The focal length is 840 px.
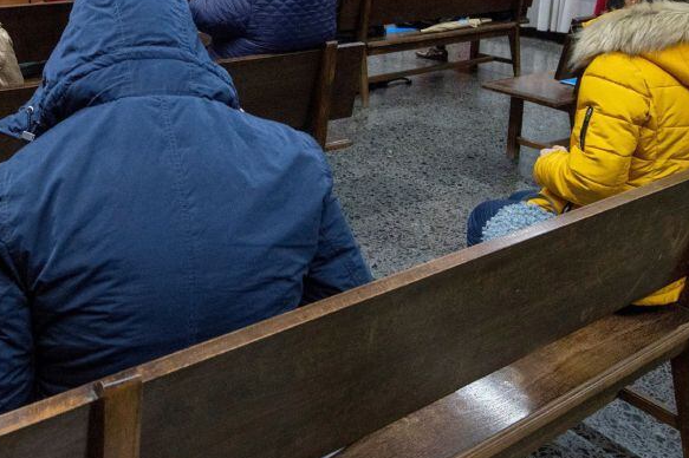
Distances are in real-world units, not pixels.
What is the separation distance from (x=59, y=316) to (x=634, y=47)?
4.30 ft

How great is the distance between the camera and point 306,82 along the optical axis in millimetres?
2753

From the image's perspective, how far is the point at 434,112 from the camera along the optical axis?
4699 mm

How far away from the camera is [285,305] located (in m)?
1.10

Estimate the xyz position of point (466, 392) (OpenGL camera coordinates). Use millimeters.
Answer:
(217, -288, -1511)

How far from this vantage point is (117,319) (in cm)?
99

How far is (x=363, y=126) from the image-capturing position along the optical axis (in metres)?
4.37

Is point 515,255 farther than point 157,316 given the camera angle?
Yes

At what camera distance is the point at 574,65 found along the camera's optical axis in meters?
1.92

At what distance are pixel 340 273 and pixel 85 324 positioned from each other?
1.18 ft

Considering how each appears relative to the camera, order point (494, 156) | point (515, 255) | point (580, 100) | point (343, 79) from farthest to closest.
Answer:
point (494, 156) → point (343, 79) → point (580, 100) → point (515, 255)

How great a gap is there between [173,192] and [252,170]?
0.35 ft

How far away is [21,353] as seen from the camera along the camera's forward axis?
107cm

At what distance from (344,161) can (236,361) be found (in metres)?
2.95

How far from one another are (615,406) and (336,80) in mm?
1392

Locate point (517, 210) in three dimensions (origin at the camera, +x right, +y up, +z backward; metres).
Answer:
(0.43, 0.05, -2.06)

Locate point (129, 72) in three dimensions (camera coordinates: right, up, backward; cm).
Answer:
(-26, 19, -101)

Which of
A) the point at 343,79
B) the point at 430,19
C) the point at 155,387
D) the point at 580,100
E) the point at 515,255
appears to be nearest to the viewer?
the point at 155,387

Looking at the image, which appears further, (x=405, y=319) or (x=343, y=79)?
(x=343, y=79)

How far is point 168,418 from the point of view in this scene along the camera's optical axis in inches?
35.8

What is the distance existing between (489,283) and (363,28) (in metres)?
3.52

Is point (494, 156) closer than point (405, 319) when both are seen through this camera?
No

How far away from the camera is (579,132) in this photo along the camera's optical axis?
6.05ft
